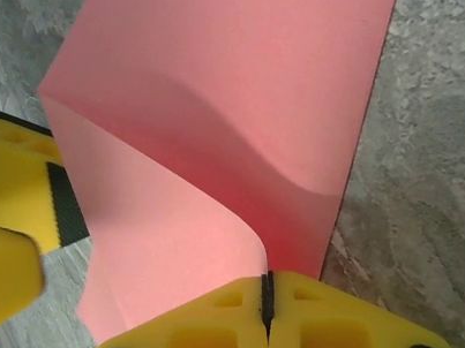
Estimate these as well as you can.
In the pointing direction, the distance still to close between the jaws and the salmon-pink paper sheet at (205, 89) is 1.6 in.
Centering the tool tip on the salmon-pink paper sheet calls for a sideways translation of 0.6 in to the left.
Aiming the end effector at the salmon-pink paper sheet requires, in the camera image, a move up.
